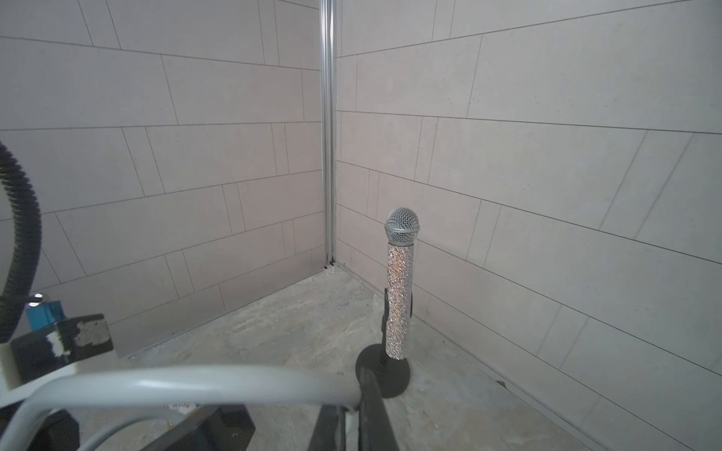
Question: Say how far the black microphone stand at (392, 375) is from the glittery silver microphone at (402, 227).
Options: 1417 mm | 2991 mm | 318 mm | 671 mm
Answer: 318 mm

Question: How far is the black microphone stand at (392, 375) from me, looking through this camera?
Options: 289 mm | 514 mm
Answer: 514 mm

